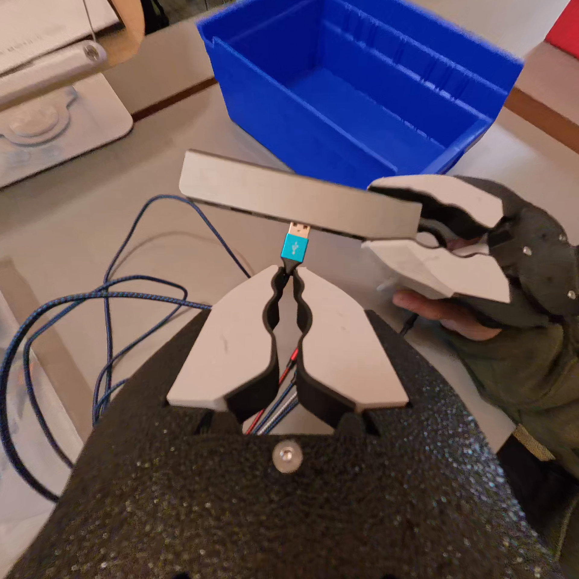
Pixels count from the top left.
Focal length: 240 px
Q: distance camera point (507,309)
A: Somewhere near 14.1 cm.
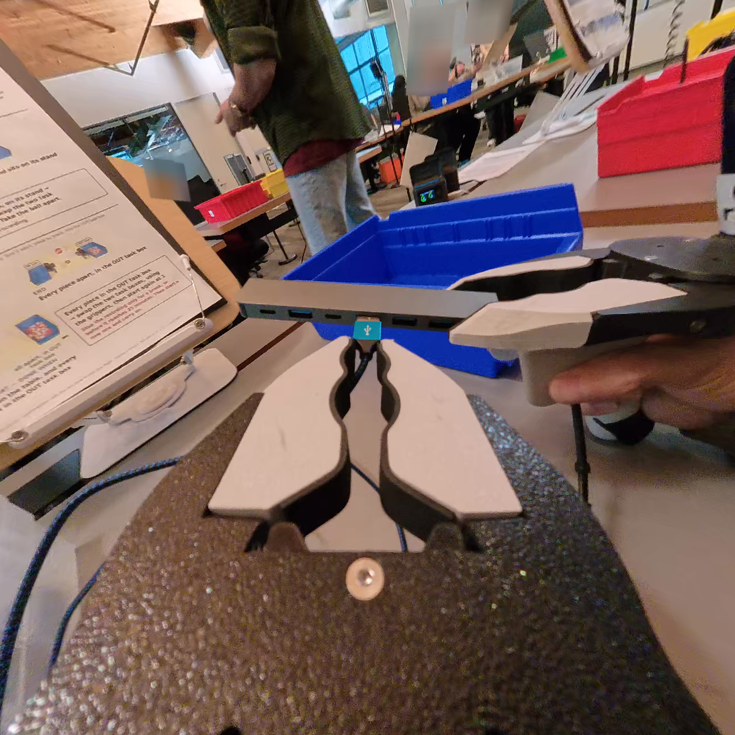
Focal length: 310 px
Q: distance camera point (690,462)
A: Somewhere near 18.7 cm.
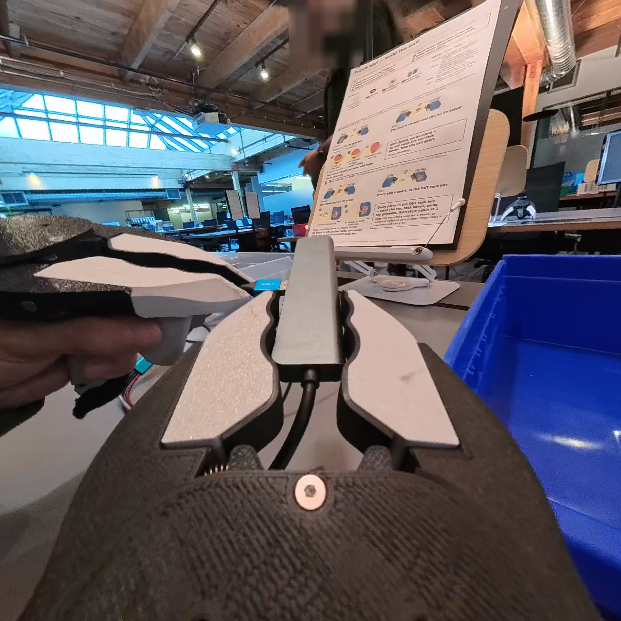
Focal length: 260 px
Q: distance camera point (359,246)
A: Somewhere near 46.9 cm.
